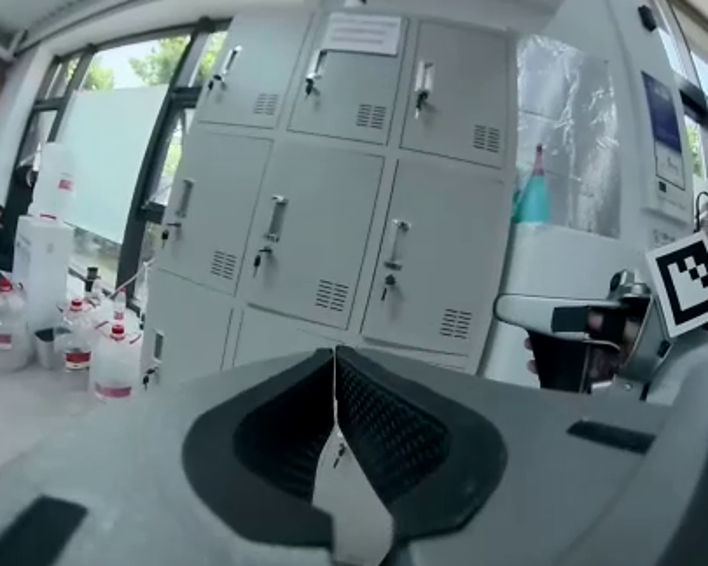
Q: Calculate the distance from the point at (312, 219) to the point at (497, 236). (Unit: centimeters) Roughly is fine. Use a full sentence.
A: The point at (312, 219) and the point at (497, 236) sit about 43cm from each other.
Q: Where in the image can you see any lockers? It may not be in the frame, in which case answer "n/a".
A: (334, 210)
